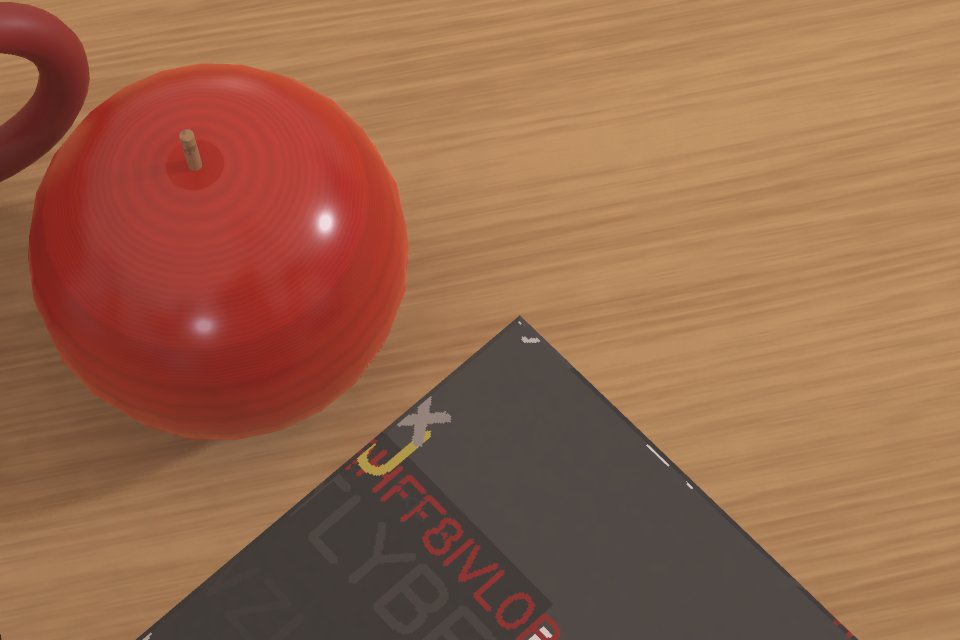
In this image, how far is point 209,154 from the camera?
1.203 ft

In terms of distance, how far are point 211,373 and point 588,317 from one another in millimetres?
91

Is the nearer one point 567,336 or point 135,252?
point 135,252

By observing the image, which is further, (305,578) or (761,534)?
(761,534)

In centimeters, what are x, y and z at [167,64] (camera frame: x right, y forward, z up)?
(-6.9, 45.4, 5.6)

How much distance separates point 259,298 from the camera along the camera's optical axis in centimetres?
36.3

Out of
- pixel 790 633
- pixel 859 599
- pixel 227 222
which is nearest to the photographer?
pixel 790 633

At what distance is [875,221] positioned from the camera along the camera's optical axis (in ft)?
1.422

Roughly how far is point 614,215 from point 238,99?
96 mm

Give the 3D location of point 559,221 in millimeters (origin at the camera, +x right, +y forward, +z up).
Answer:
(17, 435, 21)

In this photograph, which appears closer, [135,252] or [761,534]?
[135,252]

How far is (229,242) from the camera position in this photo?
0.362 meters

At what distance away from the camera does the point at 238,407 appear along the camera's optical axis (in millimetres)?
375

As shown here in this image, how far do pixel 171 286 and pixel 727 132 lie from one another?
0.140 meters

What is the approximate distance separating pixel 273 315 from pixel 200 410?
0.025 metres

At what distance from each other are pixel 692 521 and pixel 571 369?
2.2 centimetres

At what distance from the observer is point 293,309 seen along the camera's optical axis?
0.366 m

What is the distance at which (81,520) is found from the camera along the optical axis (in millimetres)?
408

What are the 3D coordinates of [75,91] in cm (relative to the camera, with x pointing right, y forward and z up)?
(-8.0, 40.7, 4.5)

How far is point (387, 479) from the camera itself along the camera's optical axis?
0.224m

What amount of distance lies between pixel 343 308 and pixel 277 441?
0.052 meters

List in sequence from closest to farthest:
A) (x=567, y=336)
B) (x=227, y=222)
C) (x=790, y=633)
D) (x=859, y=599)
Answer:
(x=790, y=633)
(x=227, y=222)
(x=859, y=599)
(x=567, y=336)

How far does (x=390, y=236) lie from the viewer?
1.254 feet
